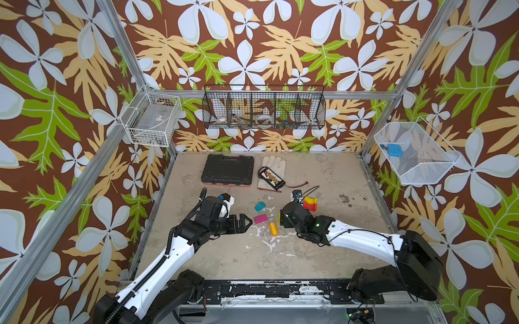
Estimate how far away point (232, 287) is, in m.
0.772
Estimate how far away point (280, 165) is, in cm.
115.1
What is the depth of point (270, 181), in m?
1.055
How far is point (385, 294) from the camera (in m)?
0.767
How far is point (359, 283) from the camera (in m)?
0.636
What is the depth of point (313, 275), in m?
0.801
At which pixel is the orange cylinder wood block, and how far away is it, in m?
(274, 230), 0.902 m
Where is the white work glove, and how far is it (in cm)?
(277, 165), 115.1 cm
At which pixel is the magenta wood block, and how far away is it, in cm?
(258, 219), 95.8 cm
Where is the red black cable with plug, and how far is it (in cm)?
(306, 182), 108.3 cm
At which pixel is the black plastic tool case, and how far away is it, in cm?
(218, 169), 109.4 cm
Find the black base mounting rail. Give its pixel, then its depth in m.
(314, 292), 0.765 m
